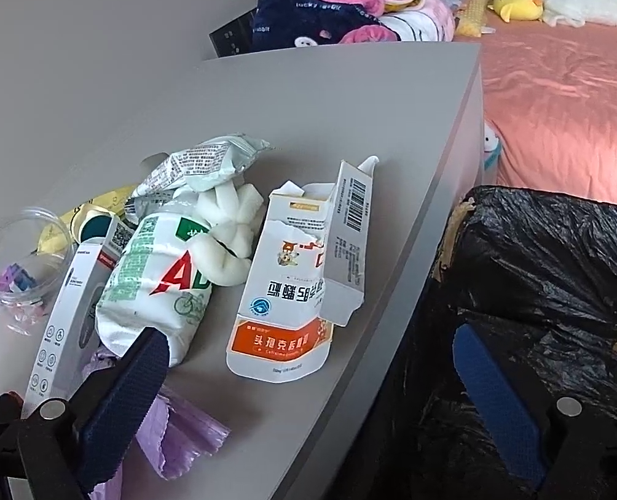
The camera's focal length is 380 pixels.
Query: Depth reading at the spot at pixel column 498, row 51 in centimeters?
Result: 92.8 centimeters
Query: I need to know: is the spot at pixel column 573, row 45 nearer the camera than the spot at pixel column 539, row 273 is? Reply YES or NO.
Result: NO
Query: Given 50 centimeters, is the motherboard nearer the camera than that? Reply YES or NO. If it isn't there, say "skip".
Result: skip
Query: Check whether the camera can see a bed. Reply YES or NO.
Result: YES
